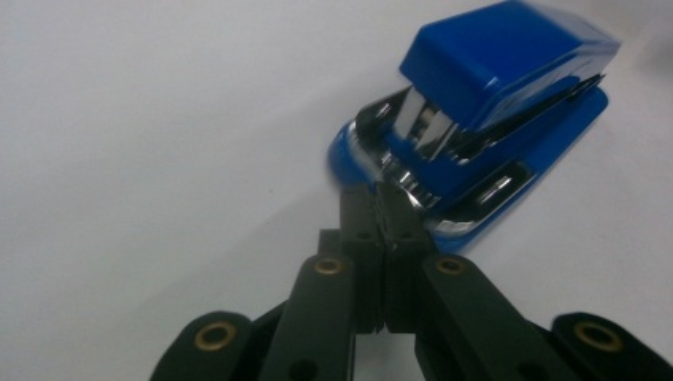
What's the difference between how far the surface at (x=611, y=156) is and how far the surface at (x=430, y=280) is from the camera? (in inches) 3.4 inches
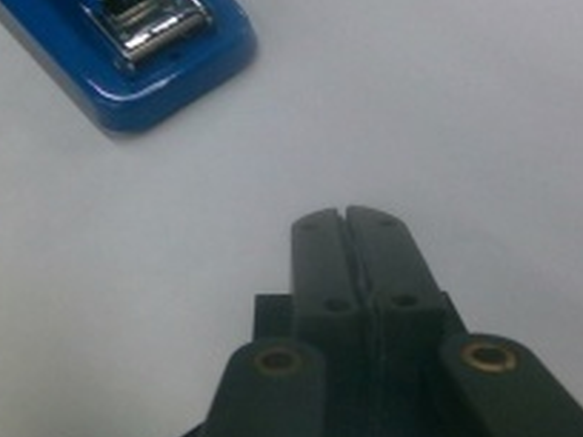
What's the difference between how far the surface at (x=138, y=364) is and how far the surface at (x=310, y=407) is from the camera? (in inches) 2.8 inches
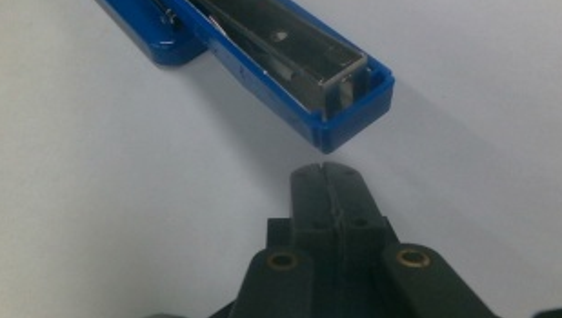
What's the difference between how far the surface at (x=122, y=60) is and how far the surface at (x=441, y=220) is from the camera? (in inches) 1.4 inches
